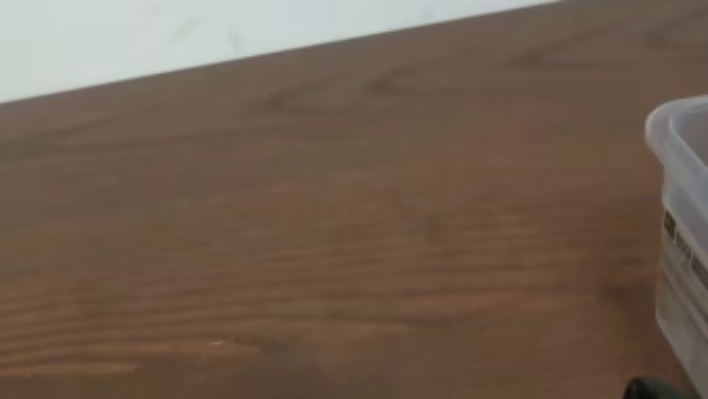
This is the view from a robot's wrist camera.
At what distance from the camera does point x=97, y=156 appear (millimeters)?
It's 507 mm away.
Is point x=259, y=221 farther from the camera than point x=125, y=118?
No.
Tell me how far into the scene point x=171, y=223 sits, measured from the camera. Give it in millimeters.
Approximately 423 mm.
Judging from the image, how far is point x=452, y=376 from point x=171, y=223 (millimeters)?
Best guess: 206 mm.
